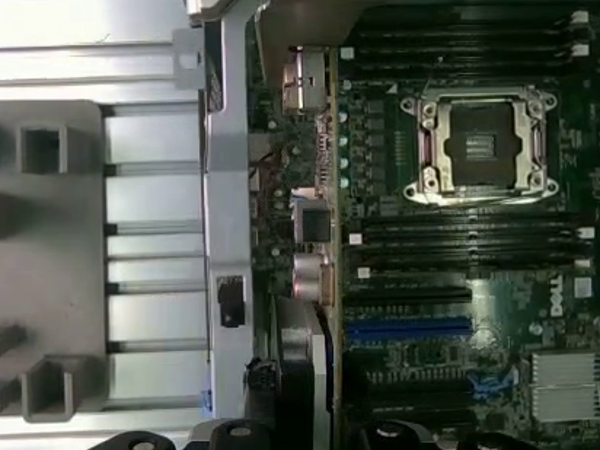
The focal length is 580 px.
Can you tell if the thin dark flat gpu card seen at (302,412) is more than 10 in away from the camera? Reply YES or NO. NO
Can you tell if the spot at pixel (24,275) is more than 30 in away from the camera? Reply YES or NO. NO
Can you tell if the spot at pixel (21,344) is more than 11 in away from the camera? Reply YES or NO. YES
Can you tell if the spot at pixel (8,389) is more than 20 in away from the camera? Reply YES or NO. NO
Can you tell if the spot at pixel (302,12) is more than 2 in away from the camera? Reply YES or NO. YES
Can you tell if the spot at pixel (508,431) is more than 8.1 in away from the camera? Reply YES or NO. YES
